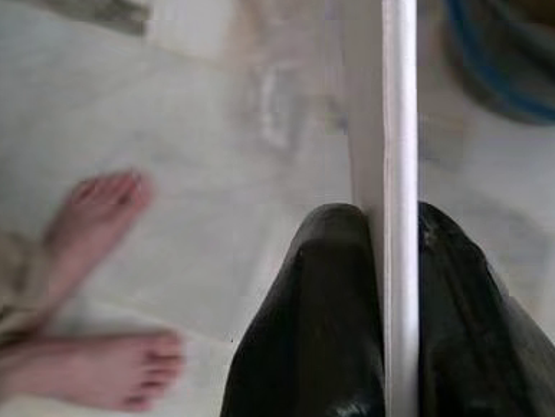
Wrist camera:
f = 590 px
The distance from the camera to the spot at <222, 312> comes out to 70 cm.
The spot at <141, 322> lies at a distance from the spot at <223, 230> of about 15 cm.
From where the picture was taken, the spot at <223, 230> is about 71 cm away.
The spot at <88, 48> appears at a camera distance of 81 cm.
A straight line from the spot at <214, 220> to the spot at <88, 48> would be 31 cm long.
